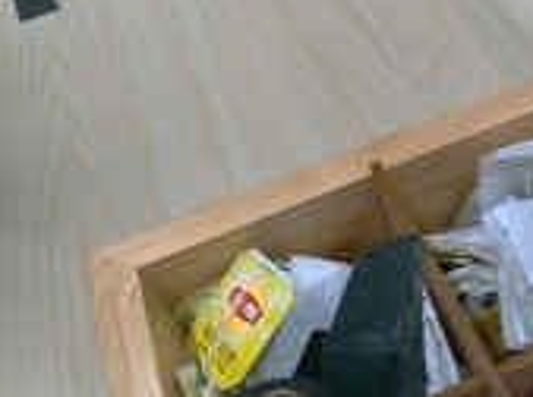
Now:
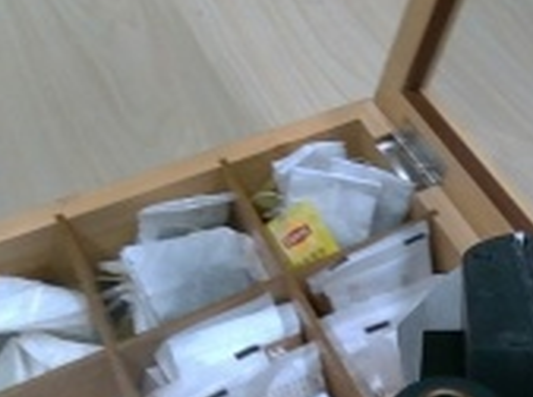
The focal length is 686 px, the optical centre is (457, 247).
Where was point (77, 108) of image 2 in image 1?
[335, 50]
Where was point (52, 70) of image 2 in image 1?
[302, 9]
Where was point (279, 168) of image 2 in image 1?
out of view
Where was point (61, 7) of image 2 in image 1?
out of view
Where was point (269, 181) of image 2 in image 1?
out of view
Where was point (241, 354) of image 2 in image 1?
out of view
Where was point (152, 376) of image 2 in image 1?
out of view
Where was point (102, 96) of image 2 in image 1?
[363, 34]
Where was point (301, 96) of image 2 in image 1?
out of view
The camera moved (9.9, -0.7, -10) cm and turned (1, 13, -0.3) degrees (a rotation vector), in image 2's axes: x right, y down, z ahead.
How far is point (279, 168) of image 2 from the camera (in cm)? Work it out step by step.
In image 1: out of view, so can't triangulate
Depth by eye ≈ 30.5 cm
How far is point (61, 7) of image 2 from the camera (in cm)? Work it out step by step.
In image 1: out of view, so can't triangulate
Depth by eye ≈ 47.2 cm
